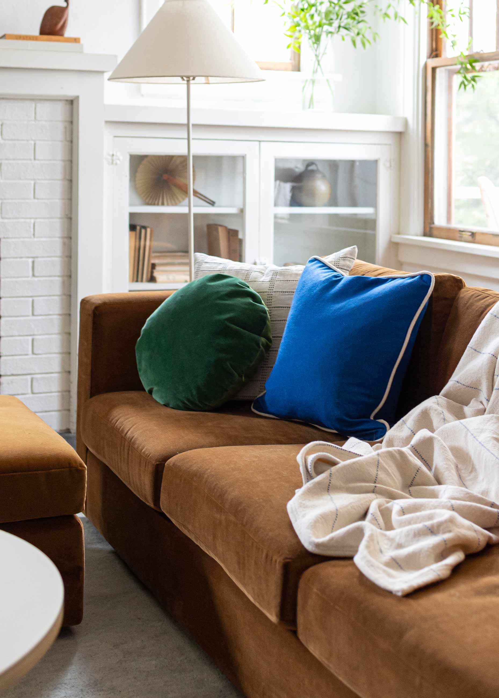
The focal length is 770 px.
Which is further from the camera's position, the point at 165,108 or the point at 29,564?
the point at 165,108

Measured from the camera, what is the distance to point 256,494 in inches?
54.6

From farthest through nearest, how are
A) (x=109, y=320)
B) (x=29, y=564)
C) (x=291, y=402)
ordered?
(x=109, y=320), (x=291, y=402), (x=29, y=564)

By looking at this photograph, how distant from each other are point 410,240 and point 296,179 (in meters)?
0.61

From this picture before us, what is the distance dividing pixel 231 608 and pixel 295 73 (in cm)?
289

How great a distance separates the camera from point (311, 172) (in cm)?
361

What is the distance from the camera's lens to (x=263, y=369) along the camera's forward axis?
83.4 inches

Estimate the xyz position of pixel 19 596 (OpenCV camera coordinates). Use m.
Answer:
(-0.30, 0.32, 0.99)

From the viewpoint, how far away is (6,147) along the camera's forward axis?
10.2 feet

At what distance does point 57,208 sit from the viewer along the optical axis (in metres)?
3.21

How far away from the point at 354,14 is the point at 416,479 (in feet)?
9.01

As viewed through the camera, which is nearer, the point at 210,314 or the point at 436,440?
the point at 436,440

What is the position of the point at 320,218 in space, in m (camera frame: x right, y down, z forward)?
(0.34, -0.62, 3.68)

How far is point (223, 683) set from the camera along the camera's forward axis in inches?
61.2

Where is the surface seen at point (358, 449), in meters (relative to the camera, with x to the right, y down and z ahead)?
(0.22, 0.20, 1.52)

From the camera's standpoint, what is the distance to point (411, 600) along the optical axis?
3.35ft

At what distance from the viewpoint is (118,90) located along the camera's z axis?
3.48 metres

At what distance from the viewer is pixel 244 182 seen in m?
3.51

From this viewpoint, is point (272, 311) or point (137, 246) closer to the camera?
point (272, 311)

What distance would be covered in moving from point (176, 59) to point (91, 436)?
123cm

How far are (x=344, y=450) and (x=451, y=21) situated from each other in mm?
2640

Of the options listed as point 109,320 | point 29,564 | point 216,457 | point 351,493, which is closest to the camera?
point 29,564

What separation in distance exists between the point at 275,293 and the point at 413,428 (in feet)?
2.40
